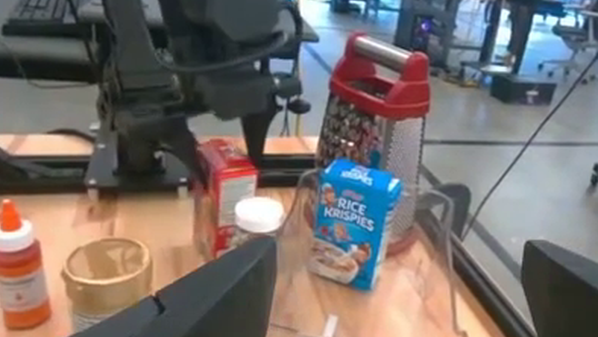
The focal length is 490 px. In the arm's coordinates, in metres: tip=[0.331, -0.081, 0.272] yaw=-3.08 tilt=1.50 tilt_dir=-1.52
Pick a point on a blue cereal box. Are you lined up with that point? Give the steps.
Blue cereal box: pixel (357, 220)
Going straight down, the gripper lands: below the picture
Gap right in the picture ≈ 0.013 m
Gap up in the picture ≈ 0.350 m
Picture right, in the arm's axes = (cos(yaw), sin(yaw)) = (cos(-3.08), sin(-3.08)) = (-0.998, -0.062)
Picture up, in the arm's axes = (-sin(yaw), cos(yaw)) = (0.062, -0.998)
Move = gap right * picture right + gap up * picture up = 0.013 * (-0.998, -0.062) + 0.350 * (0.062, -0.998) = (0.009, -0.350) m
Goal = tip + move = (0.331, -0.081) + (0.009, -0.350) = (0.340, -0.431) m
Distance to move = sqrt(0.009^2 + (-0.350)^2) = 0.350 m
Lined up (within 0.02 m)? 0.350 >= 0.02, so no
